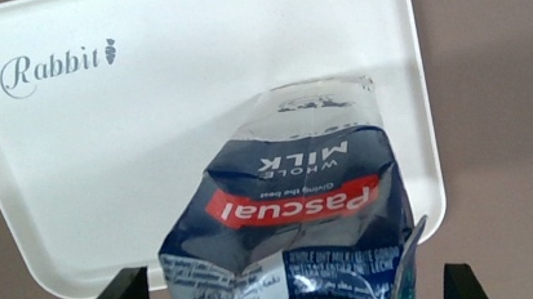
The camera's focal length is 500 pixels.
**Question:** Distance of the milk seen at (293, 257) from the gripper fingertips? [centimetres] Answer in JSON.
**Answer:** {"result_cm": 4.3}

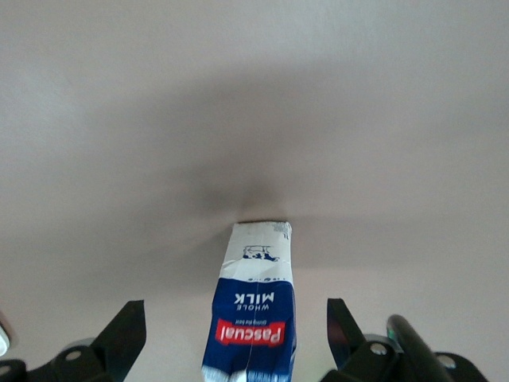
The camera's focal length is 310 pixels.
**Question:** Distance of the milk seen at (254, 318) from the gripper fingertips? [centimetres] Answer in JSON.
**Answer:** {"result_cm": 8.1}

